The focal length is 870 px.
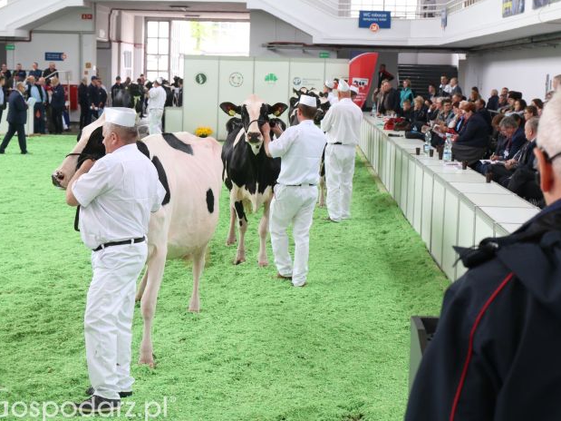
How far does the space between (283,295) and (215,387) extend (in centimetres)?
290

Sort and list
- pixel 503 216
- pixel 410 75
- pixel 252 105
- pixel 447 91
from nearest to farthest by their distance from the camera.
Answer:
pixel 503 216 → pixel 252 105 → pixel 447 91 → pixel 410 75

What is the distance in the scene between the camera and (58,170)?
582cm

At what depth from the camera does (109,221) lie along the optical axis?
211 inches

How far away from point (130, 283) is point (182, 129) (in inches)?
885

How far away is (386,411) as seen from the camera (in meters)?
5.63

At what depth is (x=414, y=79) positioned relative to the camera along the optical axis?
120ft

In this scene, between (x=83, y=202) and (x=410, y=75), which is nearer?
(x=83, y=202)

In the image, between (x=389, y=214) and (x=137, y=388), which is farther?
(x=389, y=214)

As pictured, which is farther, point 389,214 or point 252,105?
point 389,214

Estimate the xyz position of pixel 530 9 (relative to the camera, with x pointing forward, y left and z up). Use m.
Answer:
(18.46, -5.32, 4.27)

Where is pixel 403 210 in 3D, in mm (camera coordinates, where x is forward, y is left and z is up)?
(13599, -1928, -7)

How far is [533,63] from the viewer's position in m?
23.8

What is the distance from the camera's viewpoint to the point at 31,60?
33.7 m

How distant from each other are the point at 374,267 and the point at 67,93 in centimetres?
2369

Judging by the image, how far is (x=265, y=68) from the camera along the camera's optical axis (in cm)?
2720

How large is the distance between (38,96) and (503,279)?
26.8 metres

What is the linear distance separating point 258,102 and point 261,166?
80 cm

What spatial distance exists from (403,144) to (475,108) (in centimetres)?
188

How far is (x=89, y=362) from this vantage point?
17.7 ft

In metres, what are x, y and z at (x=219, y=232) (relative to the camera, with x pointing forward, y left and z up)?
(12.42, 0.87, -0.32)

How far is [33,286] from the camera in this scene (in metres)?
9.01

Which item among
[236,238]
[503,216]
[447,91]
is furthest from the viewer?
[447,91]
